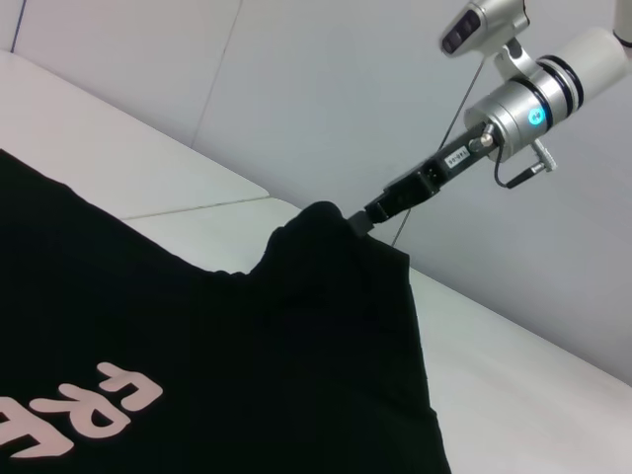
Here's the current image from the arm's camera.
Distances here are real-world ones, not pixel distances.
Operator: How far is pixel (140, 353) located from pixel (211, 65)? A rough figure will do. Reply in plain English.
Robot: The 3D distance between pixel (140, 353) and pixel (211, 65) comes to 63 cm.
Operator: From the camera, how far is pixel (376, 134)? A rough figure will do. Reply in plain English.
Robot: The camera's distance to pixel (376, 134) comes out to 86 cm.
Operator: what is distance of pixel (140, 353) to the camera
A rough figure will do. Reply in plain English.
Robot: Pixel (140, 353) is at a depth of 41 cm.
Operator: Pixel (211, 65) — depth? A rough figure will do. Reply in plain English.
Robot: The estimated depth of pixel (211, 65) from the camera is 93 cm.
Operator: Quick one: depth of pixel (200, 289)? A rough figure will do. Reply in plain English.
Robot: The camera sees pixel (200, 289) at a depth of 52 cm.
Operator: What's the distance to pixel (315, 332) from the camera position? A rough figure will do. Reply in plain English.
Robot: The depth of pixel (315, 332) is 52 cm.
